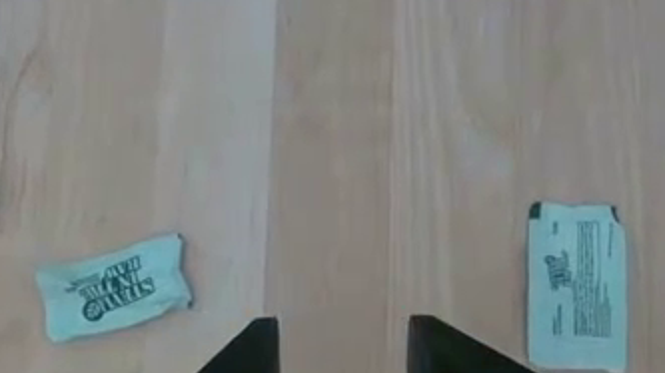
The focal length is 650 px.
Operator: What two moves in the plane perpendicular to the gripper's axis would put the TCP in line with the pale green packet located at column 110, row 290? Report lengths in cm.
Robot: Left by 7.5 centimeters / down by 5.3 centimeters
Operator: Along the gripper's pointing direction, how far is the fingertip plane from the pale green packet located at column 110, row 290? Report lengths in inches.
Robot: About 5.0 inches
